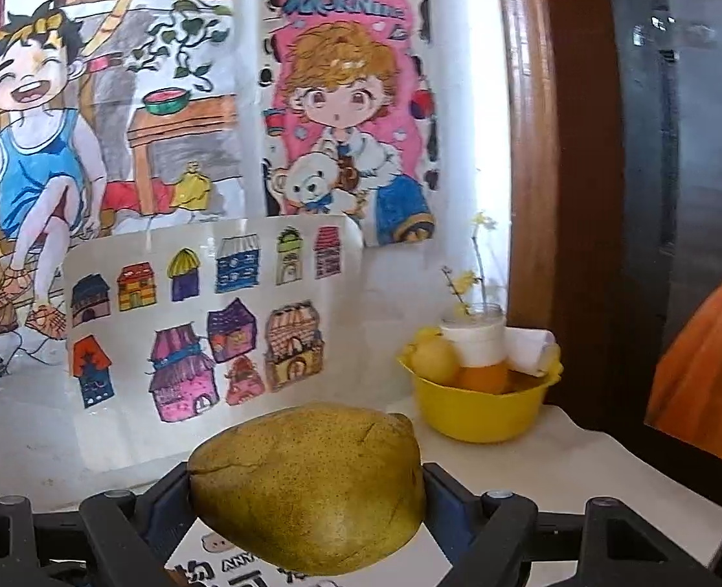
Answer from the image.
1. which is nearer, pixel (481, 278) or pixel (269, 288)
pixel (269, 288)
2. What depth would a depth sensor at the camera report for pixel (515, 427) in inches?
Roughly 22.3in.
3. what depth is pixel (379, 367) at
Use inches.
About 26.5in from the camera.
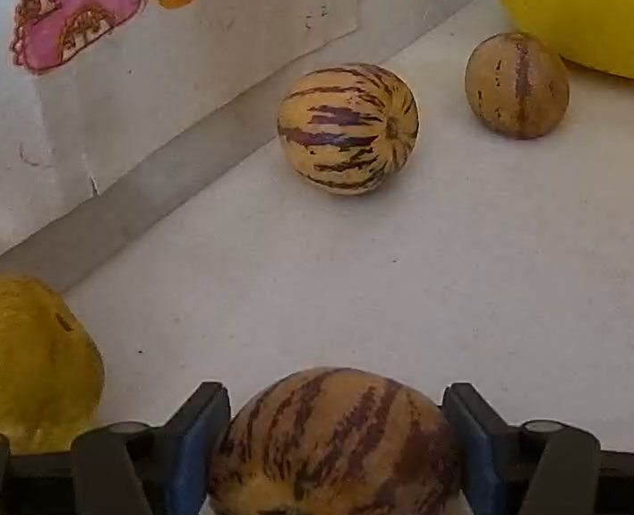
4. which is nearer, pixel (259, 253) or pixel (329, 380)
pixel (329, 380)
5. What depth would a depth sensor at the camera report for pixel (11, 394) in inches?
Roughly 5.4in.
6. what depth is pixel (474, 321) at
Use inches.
About 8.0in from the camera.
